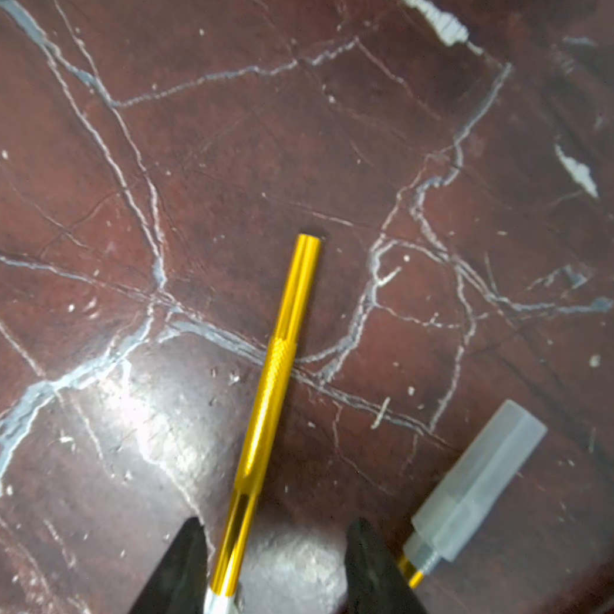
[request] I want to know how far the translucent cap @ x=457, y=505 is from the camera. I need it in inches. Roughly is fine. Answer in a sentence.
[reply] The distance between the camera and the translucent cap @ x=457, y=505 comes out to 4 in.
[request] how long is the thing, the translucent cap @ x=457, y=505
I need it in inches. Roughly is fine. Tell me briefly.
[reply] End to end, the translucent cap @ x=457, y=505 spans about 2 in.
